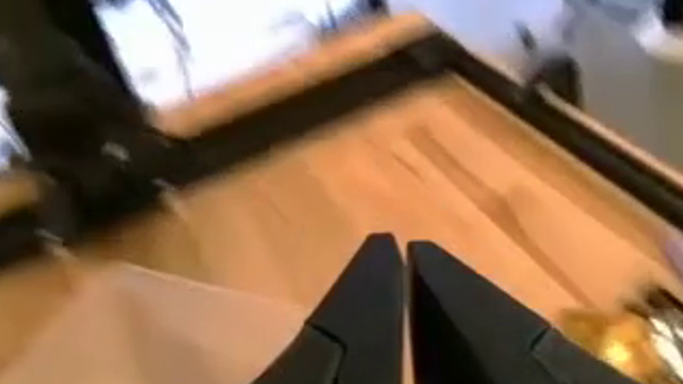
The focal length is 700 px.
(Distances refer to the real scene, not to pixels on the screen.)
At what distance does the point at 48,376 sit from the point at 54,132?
0.722 ft

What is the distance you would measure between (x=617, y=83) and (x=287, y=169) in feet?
5.873

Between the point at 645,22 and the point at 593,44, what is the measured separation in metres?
0.197

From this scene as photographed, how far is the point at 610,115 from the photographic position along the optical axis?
2.041 metres

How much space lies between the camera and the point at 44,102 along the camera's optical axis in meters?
0.562

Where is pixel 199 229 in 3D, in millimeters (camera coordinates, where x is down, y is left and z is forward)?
(32, 123, 614)

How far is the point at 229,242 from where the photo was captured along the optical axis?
0.592 metres

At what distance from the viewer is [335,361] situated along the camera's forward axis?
6.7 cm

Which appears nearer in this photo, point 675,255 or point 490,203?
point 675,255

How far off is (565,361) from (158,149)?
0.642 m

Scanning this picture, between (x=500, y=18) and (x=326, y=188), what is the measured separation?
2235mm

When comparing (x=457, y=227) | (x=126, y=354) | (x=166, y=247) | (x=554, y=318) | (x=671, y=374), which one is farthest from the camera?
(x=166, y=247)

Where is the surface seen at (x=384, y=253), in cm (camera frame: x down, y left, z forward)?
(0.8, -0.6, 9.9)

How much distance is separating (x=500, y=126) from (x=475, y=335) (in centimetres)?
57.7

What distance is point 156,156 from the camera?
2.197 ft

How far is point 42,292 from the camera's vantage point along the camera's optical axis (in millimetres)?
594

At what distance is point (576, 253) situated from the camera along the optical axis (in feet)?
1.623

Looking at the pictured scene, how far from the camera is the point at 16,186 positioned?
0.723 meters

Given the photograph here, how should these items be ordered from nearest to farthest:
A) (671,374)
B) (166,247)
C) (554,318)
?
1. (671,374)
2. (554,318)
3. (166,247)

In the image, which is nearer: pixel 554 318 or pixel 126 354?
pixel 554 318

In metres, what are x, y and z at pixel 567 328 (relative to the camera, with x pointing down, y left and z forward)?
(0.086, -0.144, 0.448)

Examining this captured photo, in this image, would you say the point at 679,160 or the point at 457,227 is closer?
the point at 457,227

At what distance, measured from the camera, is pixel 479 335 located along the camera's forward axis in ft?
0.241
